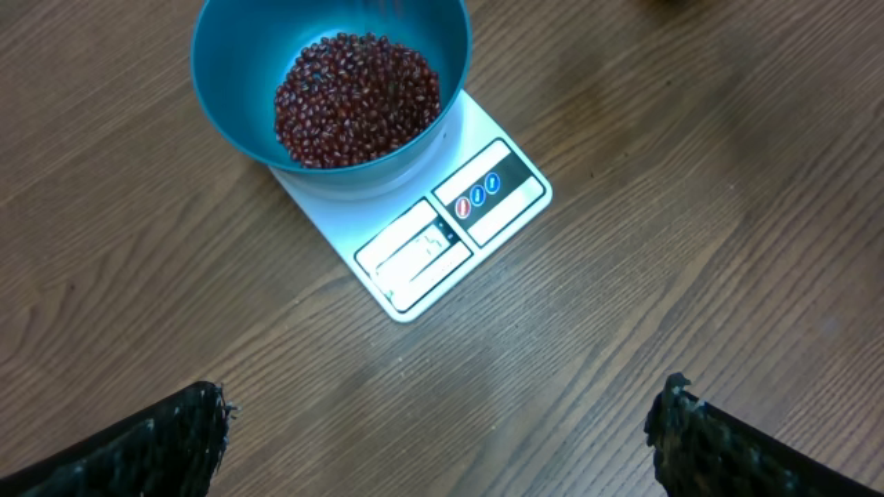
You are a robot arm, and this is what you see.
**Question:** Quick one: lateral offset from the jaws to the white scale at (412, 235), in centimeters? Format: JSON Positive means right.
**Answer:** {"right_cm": -2}

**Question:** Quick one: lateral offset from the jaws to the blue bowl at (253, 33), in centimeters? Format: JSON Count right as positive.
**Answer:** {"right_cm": -13}

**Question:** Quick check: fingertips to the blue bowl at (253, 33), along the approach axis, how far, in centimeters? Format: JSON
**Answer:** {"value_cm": 27}

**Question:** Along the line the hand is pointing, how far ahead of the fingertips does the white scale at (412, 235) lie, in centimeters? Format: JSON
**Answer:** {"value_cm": 22}

